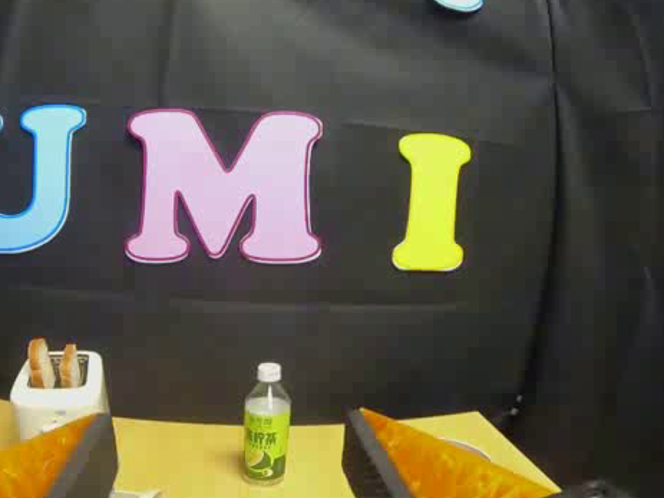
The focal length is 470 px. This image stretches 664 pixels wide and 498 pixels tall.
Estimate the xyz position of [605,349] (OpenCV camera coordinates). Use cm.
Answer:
(59.1, 24.2, 85.1)

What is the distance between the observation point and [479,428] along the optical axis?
763 millimetres

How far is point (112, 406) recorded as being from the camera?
757 millimetres

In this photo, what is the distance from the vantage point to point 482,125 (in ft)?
3.024

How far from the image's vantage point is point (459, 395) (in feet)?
3.165

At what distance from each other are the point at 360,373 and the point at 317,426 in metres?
0.160

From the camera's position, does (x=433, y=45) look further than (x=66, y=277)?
Yes

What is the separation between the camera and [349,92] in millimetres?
840

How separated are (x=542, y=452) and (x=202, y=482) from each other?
32.21 inches

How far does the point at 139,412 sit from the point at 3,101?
2.355 ft

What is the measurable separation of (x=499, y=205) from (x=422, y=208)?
0.188m

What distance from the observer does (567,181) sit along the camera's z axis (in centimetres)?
96.0

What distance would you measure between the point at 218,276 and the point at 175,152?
25.7 cm

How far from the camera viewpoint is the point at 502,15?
3.003 feet

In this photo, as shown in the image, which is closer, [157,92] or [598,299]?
[157,92]

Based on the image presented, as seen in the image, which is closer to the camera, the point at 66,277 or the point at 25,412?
the point at 25,412

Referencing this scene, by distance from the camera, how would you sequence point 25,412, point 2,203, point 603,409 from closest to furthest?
1. point 25,412
2. point 2,203
3. point 603,409

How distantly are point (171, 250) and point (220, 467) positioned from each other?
0.418m

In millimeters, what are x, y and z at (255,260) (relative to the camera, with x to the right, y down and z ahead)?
(-131, 23, 811)

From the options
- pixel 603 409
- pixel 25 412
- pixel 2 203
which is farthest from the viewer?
pixel 603 409

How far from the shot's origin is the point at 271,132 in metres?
0.802

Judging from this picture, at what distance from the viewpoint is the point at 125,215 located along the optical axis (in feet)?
2.431

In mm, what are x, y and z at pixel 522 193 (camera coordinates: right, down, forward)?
(421, -132, 960)
